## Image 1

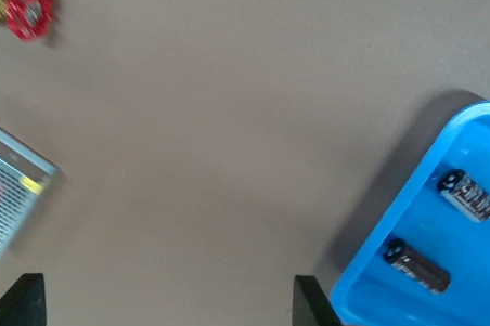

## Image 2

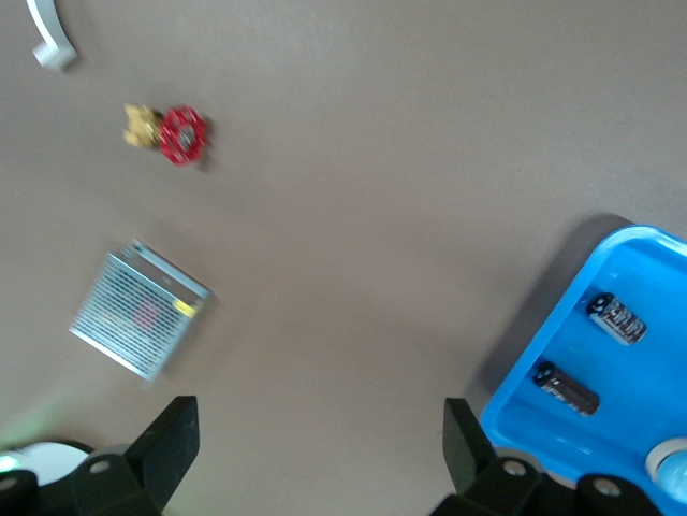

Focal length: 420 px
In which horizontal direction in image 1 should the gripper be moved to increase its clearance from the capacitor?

left

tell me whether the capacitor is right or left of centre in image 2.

right

